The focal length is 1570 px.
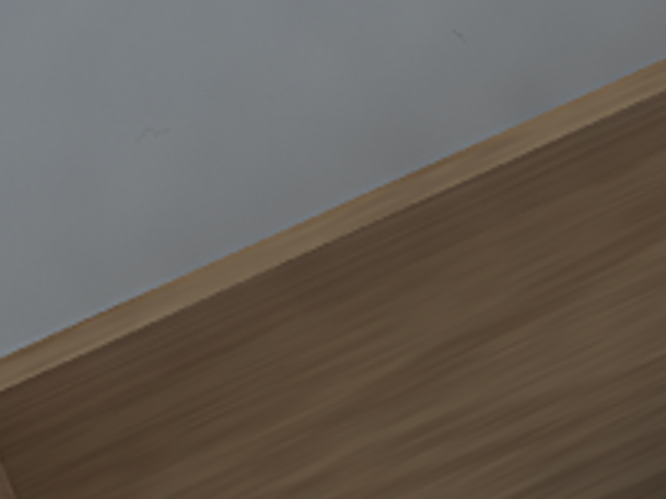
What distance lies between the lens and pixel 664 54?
0.831 ft

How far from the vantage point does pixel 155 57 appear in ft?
0.81

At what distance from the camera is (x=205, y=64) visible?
0.25 meters

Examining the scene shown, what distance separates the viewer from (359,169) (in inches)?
9.60

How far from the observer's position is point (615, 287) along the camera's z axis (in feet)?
0.79

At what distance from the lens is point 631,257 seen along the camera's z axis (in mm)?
241

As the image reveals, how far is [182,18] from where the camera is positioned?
24.8cm
